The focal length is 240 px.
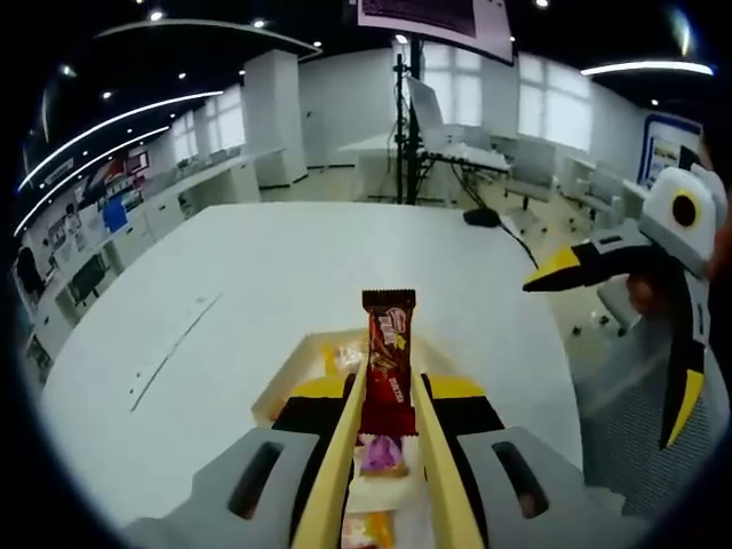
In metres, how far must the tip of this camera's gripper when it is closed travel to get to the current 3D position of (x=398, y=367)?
0.014

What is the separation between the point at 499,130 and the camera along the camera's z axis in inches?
135.31

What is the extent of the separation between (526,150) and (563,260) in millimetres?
2755

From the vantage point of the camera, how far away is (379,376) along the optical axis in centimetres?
12.7

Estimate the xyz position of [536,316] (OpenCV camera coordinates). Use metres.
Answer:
(0.234, 0.069, 0.313)

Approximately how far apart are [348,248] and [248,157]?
3.225 meters

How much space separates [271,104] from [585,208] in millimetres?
5386

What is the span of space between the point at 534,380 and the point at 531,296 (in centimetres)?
16.2

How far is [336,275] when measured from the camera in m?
0.418

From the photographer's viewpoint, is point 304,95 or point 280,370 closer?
point 280,370

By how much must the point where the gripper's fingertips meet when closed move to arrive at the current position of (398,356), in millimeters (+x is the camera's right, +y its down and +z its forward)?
(11, 0, 13)

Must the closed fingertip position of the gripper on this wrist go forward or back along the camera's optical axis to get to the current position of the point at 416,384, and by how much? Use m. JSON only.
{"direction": "back", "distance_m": 0.031}

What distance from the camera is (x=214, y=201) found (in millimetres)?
2450

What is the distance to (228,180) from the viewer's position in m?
2.275

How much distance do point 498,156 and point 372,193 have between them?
7.037 ft

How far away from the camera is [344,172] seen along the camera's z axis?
429.9 centimetres

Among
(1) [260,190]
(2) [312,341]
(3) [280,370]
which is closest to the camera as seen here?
(3) [280,370]

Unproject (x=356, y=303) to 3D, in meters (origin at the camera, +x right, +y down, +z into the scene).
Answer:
(-0.041, 0.048, 0.358)

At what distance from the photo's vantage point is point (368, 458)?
0.161 m

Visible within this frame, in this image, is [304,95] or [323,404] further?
[304,95]

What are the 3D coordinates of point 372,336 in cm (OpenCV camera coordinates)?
(-0.7, 4.1, 14.8)

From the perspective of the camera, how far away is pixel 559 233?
2.095m

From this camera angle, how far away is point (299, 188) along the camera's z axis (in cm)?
363.0

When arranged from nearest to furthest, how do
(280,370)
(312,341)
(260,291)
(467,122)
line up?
(280,370) → (312,341) → (260,291) → (467,122)

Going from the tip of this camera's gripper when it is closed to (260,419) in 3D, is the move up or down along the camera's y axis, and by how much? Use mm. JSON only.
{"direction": "down", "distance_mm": 95}

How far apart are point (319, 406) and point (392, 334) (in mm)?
79

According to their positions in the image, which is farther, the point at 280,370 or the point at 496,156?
the point at 496,156
